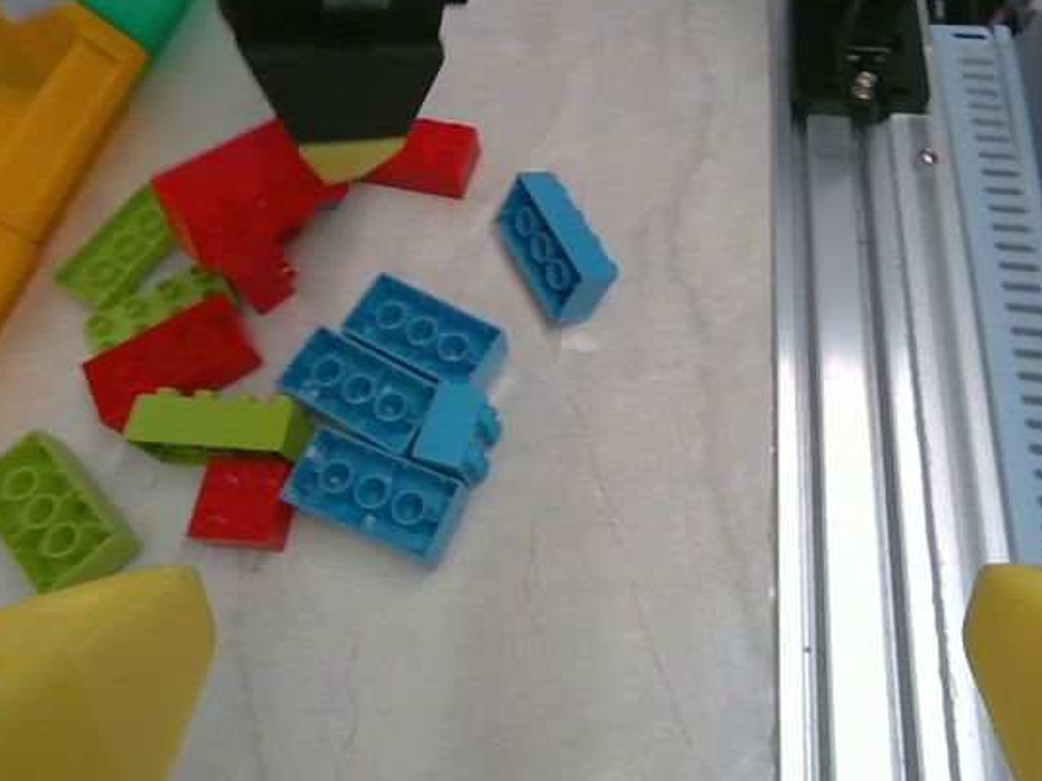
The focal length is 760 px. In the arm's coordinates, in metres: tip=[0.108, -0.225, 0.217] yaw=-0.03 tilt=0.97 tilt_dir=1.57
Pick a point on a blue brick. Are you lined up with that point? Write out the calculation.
Blue brick: at (568, 270)
Spot straight below the gripper: (610, 701)
Error right in the image ≈ -0.013 m
Error up in the image ≈ 0.164 m
Image right, in the arm's axes = (cos(yaw), sin(yaw)) = (cos(-0.03), sin(-0.03)) = (1.000, -0.030)
Image up, in the arm's axes = (-sin(yaw), cos(yaw)) = (0.030, 1.000)
Move = error right × image right + error up × image up = -0.013 × (1.000, -0.030) + 0.164 × (0.030, 1.000) = (-0.008, 0.164) m
New position = tip + move = (0.108, -0.225) + (-0.008, 0.164) = (0.100, -0.061) m
Distance to move = √((-0.008)² + 0.164²) = 0.164 m
Lined up (within 0.02 m)? 0.164 ≥ 0.02, so no
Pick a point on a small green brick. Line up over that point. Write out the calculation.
Small green brick: at (132, 242)
Spot straight below the gripper: (610, 701)
Error right in the image ≈ -0.224 m
Error up in the image ≈ 0.199 m
Image right, in the arm's axes = (cos(yaw), sin(yaw)) = (cos(-0.03), sin(-0.03)) = (1.000, -0.030)
Image up, in the arm's axes = (-sin(yaw), cos(yaw)) = (0.030, 1.000)
Move = error right × image right + error up × image up = -0.224 × (1.000, -0.030) + 0.199 × (0.030, 1.000) = (-0.218, 0.206) m
New position = tip + move = (0.108, -0.225) + (-0.218, 0.206) = (-0.110, -0.019) m
Distance to move = √((-0.218)² + 0.206²) = 0.300 m
Lined up already (within 0.02 m)? 0.300 ≥ 0.02, so no
